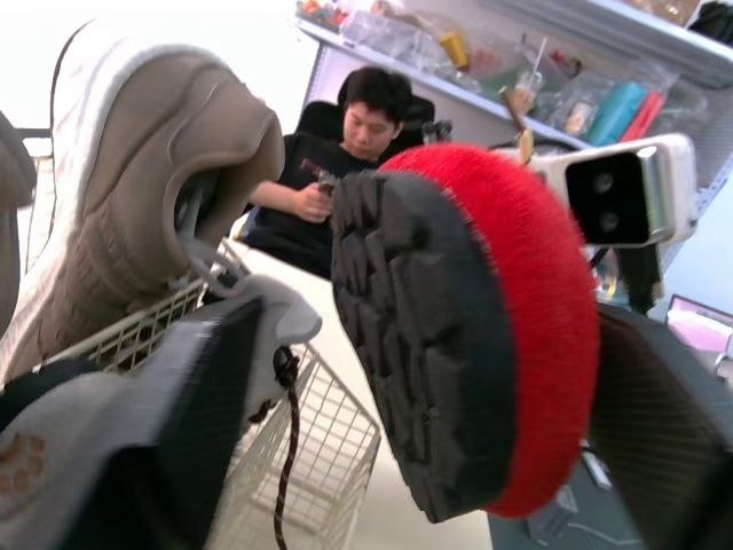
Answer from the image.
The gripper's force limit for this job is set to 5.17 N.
Please report the distance between the lens and the seated person located at (345,150). (in millimetres)
=> Approx. 1330 mm
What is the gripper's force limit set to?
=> 5.17 N
By what amount is the spot at (179,228) deeper than the spot at (475,496) (millimetres)?
=> Approx. 147 mm
How far is the spot at (682,528) from where the picture was taken (millimetres)?
=> Approx. 64 mm
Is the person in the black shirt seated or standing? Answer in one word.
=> Seated
What's the distance to the black sole located at (423,345) from the camera position (millimetres)?
=> Approx. 76 mm
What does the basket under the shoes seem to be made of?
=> It seems to be made of thin white wire.
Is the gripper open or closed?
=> The gripper is open, with its two dark fingers spread apart.
